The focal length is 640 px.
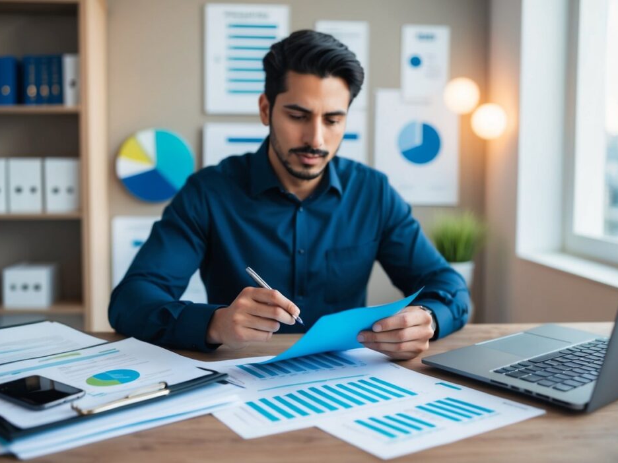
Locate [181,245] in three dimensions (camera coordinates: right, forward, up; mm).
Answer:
(-328, 1649, -35)

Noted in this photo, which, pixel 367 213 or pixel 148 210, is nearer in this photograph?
pixel 367 213

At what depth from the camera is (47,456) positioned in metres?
0.71

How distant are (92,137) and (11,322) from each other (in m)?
0.97

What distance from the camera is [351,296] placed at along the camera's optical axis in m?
1.85

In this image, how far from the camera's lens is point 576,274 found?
2.45 metres

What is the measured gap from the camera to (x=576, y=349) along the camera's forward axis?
1.16 meters

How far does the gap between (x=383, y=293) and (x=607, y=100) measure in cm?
141

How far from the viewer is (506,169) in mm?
3133

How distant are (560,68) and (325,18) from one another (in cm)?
116

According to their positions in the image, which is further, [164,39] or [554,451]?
[164,39]

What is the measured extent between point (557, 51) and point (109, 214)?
2278mm

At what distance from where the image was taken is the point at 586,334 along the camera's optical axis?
1295 millimetres

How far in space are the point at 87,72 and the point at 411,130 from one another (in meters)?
1.61

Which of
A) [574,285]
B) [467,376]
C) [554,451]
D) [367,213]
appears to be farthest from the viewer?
[574,285]

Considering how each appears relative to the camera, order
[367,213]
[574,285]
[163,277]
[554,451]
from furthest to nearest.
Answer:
[574,285], [367,213], [163,277], [554,451]

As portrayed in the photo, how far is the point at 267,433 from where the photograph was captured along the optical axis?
788 mm

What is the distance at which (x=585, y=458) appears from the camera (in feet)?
2.44

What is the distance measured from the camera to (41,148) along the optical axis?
128 inches

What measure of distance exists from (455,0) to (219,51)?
1252 millimetres

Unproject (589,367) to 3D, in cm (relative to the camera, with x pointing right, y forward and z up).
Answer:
(45, 104, -22)

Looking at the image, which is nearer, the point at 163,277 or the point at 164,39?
the point at 163,277

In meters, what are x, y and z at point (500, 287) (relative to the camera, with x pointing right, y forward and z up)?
(0.96, 3.23, -0.28)
